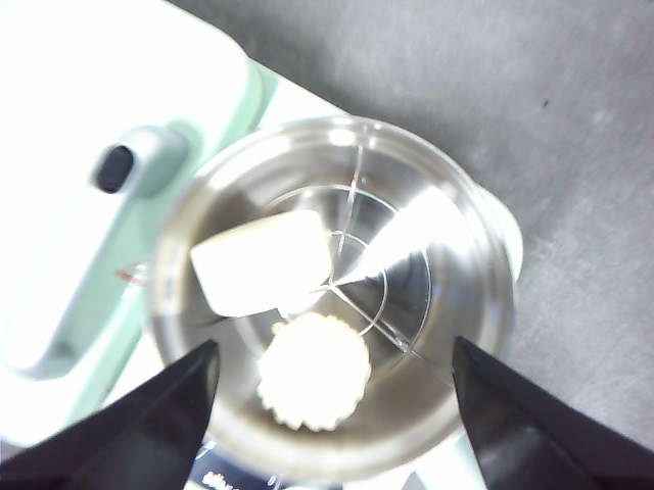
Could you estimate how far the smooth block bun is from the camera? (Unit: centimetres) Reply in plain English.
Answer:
19.7 centimetres from the camera.
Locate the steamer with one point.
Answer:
(x=449, y=204)
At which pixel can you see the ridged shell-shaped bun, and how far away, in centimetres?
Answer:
(x=312, y=371), 21.7 centimetres
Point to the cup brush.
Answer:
I can't find the cup brush in this picture.
